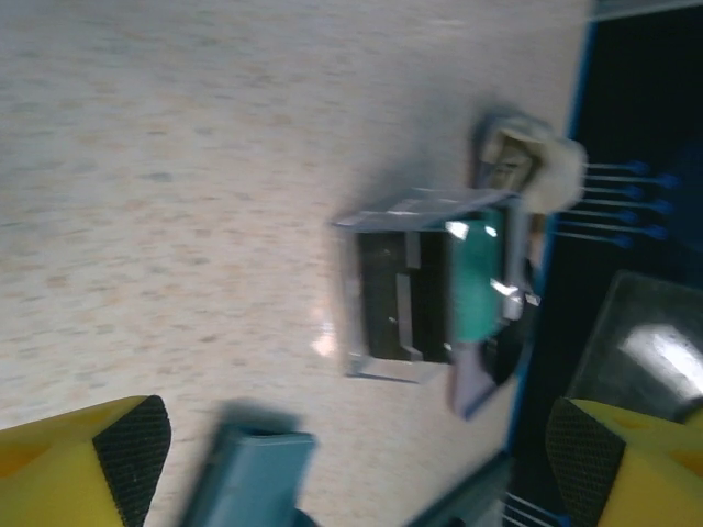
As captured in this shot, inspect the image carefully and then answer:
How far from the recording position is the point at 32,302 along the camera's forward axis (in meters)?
0.137

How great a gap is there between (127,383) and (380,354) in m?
0.154

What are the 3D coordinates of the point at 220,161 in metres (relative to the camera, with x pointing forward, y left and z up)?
(0.183, 0.056, 0.043)

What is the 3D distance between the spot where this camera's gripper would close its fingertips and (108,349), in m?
0.113

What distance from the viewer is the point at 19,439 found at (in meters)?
0.070

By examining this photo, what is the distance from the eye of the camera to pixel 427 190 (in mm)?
311

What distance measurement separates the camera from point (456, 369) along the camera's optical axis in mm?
422

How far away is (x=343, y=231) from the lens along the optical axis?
0.255 metres

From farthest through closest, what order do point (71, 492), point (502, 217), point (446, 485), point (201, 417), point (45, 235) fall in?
point (446, 485), point (502, 217), point (201, 417), point (45, 235), point (71, 492)

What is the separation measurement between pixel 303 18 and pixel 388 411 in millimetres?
274

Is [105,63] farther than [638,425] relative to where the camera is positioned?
Yes

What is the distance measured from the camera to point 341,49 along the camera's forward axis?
9.00 inches

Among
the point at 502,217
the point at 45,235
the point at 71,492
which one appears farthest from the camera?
the point at 502,217

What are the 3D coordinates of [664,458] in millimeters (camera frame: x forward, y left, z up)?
(65, -48, -30)

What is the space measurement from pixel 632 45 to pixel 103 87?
76.4 cm

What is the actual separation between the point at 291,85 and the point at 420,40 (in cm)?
12.6

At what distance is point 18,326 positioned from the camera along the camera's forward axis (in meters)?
0.136

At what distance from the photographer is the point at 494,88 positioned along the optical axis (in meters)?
0.393

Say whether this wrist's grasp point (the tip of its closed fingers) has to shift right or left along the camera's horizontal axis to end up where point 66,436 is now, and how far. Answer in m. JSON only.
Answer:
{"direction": "left", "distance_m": 0.049}

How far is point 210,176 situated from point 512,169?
0.892 ft

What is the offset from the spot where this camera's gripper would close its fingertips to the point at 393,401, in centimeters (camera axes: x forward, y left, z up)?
(24.6, -3.2, -7.6)

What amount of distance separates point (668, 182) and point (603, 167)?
8.7cm

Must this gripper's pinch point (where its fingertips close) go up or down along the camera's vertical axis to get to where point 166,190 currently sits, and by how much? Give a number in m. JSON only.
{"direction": "up", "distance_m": 0.063}

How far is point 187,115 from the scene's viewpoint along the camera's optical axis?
0.168m

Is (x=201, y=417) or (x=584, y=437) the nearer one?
(x=584, y=437)

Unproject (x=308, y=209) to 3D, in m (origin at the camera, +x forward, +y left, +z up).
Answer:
(0.229, 0.023, 0.029)

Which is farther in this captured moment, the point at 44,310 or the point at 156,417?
the point at 44,310
